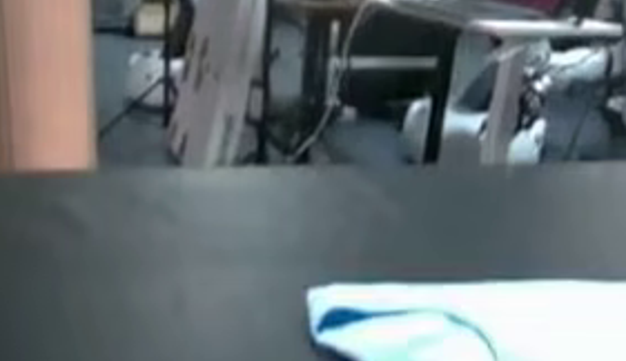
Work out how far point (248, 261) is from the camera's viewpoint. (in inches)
20.6 in, roughly.
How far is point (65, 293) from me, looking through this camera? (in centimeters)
The depth is 45.8 cm.
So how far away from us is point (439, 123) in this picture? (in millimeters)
Maybe 2664 mm.
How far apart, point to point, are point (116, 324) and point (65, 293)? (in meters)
It's about 0.054 m.
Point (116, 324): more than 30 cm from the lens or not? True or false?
true
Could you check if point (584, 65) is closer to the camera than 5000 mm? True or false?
true
